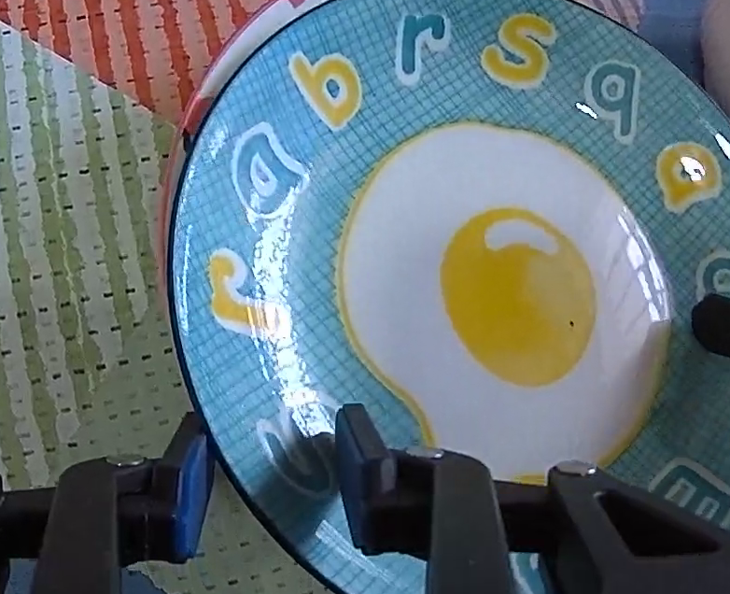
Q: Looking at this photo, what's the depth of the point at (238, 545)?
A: about 0.190 metres
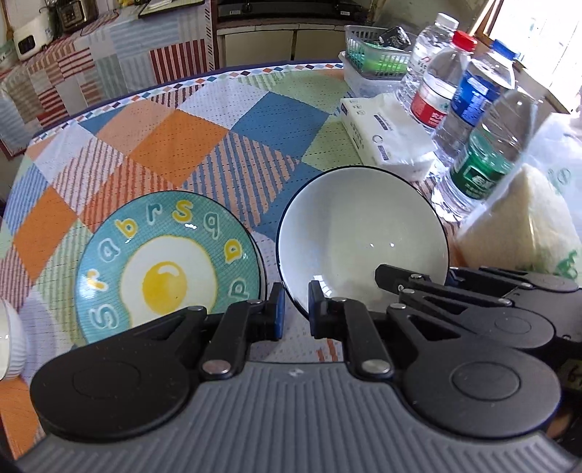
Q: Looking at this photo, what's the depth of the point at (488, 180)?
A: about 0.243 metres
